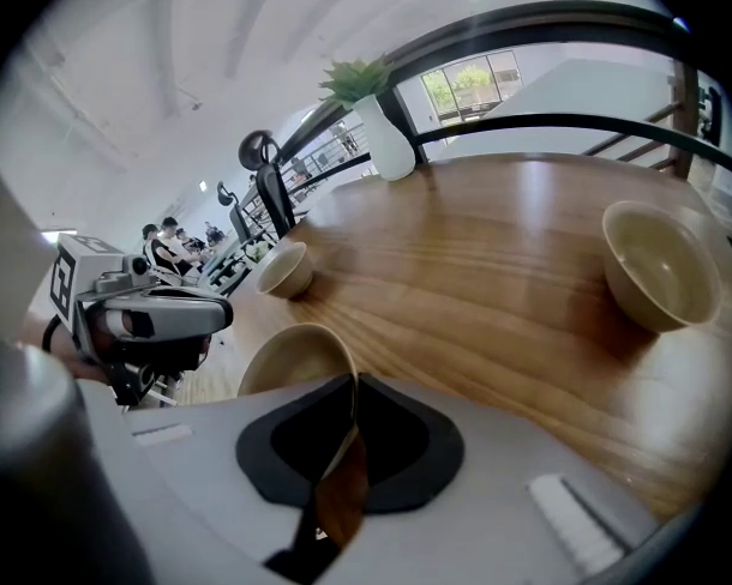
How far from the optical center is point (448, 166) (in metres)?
0.336

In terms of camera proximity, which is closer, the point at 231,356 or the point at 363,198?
the point at 231,356

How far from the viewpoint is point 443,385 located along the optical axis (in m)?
0.127

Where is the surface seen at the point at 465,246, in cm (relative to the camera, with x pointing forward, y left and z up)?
(19.4, -11.5, 5.3)

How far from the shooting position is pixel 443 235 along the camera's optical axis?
0.221 meters

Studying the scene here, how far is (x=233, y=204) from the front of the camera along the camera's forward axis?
1237mm

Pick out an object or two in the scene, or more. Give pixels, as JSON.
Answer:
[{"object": "dark railing", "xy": [555, 22]}]

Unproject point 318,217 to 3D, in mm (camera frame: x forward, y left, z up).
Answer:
(529, 147, 234)

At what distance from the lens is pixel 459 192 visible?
0.261 meters

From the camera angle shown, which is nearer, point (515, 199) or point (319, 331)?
point (319, 331)

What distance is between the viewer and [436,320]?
0.162 m

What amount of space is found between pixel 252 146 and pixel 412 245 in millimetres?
834

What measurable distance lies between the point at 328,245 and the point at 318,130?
0.561 metres

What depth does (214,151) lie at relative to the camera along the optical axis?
8.733ft

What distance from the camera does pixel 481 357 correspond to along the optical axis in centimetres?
12.4

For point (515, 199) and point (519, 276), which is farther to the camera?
point (515, 199)

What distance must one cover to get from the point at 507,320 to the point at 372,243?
8.50 inches

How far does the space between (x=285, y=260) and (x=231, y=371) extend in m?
0.238
